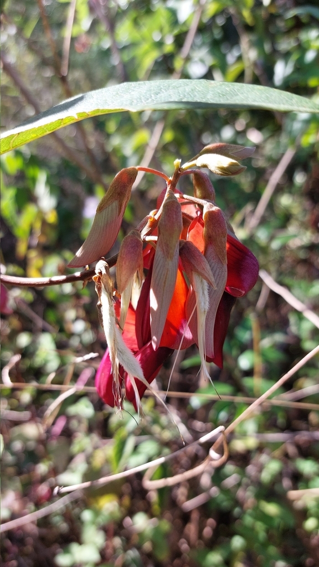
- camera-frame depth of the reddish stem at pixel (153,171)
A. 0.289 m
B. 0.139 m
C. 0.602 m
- B. 0.139 m
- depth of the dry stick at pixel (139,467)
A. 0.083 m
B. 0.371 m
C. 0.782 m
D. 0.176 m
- D. 0.176 m
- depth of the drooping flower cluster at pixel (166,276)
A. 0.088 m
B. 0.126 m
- B. 0.126 m
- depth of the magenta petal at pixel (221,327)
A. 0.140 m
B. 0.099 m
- A. 0.140 m
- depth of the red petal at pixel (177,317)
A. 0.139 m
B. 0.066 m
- A. 0.139 m
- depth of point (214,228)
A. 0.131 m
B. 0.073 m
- A. 0.131 m
